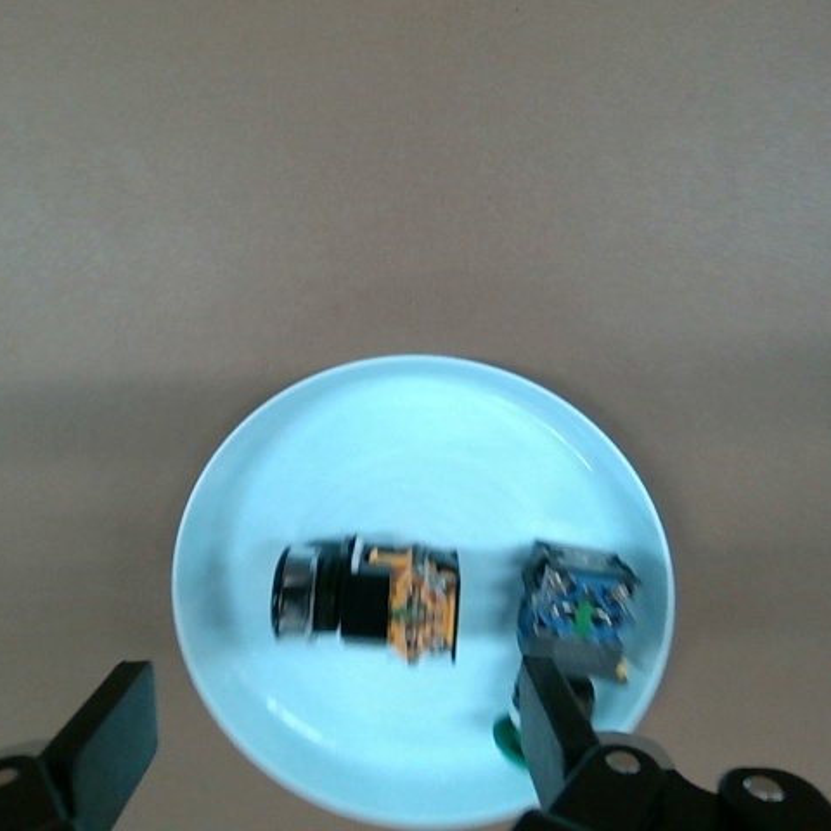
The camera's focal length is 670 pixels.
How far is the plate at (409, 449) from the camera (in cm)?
25.6
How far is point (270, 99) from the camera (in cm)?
24.0
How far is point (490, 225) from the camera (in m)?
0.241
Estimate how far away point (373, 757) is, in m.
0.271
